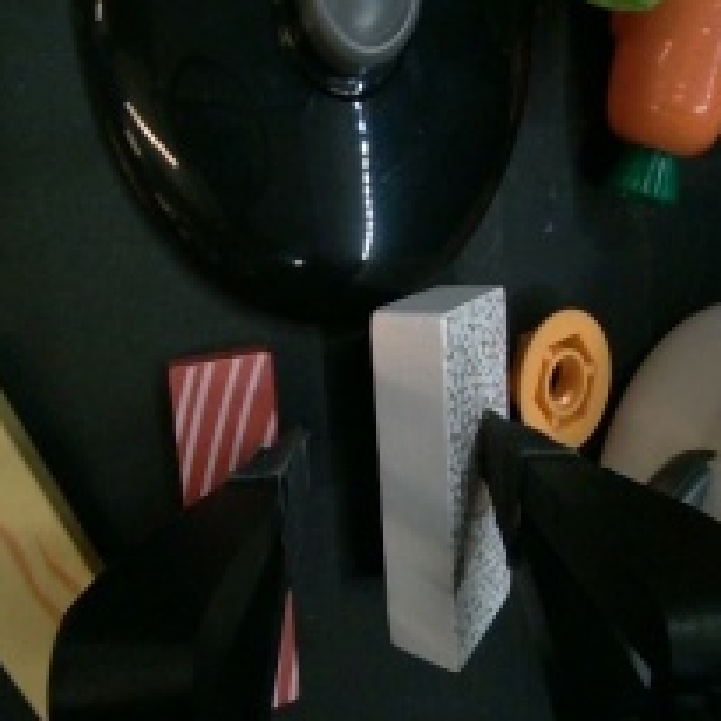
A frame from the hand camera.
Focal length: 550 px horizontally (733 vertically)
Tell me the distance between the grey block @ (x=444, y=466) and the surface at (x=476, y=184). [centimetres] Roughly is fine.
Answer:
Around 6 cm
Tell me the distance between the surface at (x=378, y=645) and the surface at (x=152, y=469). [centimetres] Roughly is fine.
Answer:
Around 8 cm
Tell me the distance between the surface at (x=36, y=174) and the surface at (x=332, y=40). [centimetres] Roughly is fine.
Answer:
Around 7 cm
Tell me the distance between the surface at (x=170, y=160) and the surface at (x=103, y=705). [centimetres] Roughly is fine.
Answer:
Around 8 cm
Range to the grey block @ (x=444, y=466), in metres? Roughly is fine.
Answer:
Around 0.13 m
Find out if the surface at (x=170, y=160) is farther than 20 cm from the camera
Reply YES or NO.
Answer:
NO
